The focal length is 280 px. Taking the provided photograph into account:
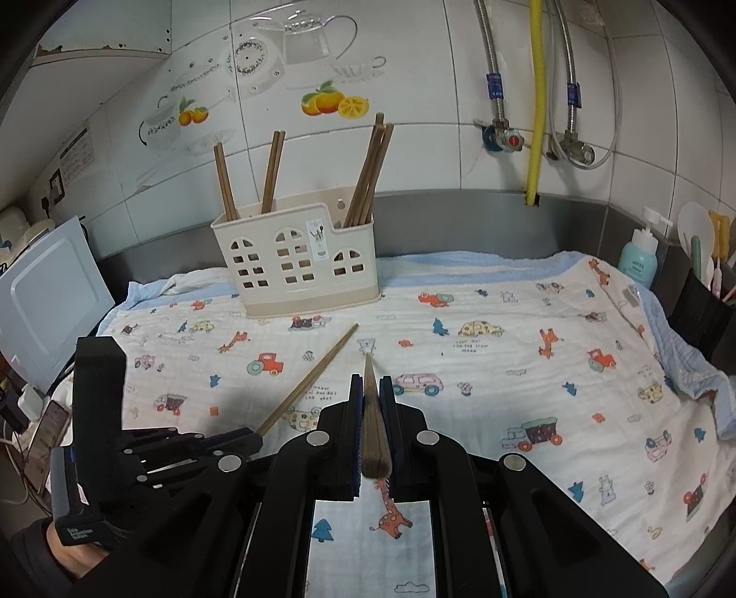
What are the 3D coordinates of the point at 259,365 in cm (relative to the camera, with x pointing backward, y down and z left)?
(-30.3, 5.9, 12.2)

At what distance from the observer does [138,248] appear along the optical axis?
0.45 m

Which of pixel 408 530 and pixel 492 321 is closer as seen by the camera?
pixel 408 530

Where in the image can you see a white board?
[50,294]

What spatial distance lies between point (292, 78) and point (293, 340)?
15.14 inches

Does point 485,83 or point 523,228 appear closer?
point 485,83

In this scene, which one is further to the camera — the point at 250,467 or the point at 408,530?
the point at 408,530

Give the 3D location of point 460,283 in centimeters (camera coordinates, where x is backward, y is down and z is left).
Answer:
(-39.0, -4.3, -13.3)

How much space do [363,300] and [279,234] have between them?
139mm

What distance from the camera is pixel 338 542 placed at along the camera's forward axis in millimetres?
151

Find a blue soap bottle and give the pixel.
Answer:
[638,259]

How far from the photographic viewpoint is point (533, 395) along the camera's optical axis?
0.23 metres

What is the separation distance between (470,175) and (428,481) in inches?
17.55

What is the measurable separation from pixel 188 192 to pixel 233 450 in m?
0.46

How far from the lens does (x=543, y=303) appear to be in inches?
12.99

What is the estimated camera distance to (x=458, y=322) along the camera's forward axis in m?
0.32

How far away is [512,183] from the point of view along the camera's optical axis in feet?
1.28

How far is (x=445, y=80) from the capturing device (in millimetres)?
300

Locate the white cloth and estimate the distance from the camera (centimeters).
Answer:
(506, 368), 25.9 centimeters

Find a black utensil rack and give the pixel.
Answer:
[704, 308]

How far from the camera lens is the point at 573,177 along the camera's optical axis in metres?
0.36
